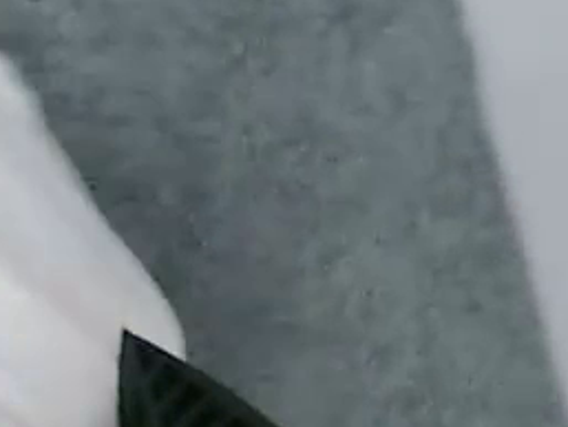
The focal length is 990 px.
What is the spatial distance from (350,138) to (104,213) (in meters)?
0.094

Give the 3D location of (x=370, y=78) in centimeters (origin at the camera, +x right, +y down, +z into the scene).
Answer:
(2.9, -4.5, 33.9)

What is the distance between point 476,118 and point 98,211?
15.7 centimetres

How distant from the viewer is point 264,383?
32.9 centimetres

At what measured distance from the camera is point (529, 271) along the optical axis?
0.403 m

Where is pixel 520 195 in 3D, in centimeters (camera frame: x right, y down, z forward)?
(8.8, -0.7, 38.7)

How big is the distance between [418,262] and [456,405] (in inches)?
2.44

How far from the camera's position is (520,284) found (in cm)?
40.1

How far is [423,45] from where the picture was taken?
1.153 feet

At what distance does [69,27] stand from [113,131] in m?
0.032

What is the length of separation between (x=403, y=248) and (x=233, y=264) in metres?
0.073

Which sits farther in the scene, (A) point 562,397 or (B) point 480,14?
(A) point 562,397

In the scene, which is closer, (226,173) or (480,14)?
(226,173)

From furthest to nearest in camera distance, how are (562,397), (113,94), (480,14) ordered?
1. (562,397)
2. (480,14)
3. (113,94)

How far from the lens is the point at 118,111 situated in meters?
0.283

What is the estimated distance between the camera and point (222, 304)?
1.032 ft

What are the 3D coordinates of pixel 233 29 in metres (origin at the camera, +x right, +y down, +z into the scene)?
(-0.015, -0.056, 0.303)

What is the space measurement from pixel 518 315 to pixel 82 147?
0.663 ft

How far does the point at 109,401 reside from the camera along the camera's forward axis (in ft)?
0.419

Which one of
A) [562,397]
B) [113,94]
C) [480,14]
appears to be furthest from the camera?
[562,397]

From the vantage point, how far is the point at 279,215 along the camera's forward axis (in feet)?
1.062

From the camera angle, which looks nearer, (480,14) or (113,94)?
(113,94)

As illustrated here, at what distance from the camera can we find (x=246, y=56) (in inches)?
12.09
